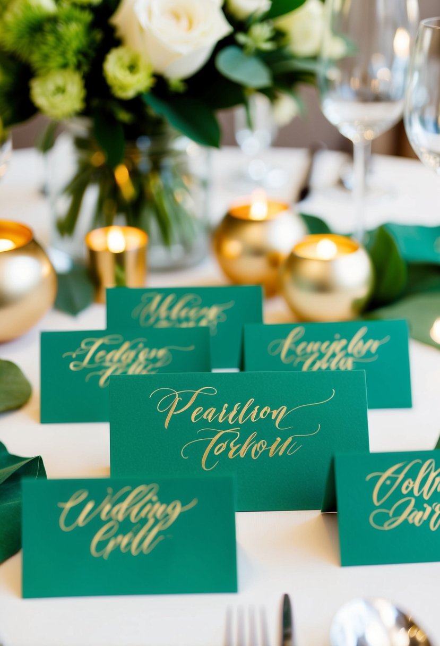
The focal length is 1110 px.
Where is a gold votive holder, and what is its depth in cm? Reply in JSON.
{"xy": [256, 240], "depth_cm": 76.2}
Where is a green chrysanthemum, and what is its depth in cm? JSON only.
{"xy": [65, 41], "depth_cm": 72.1}
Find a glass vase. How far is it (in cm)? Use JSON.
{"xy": [131, 193], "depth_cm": 79.9}
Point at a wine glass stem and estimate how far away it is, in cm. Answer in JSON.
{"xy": [361, 187], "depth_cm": 79.6}
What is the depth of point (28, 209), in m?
0.949
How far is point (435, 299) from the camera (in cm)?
74.4
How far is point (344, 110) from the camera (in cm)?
76.1
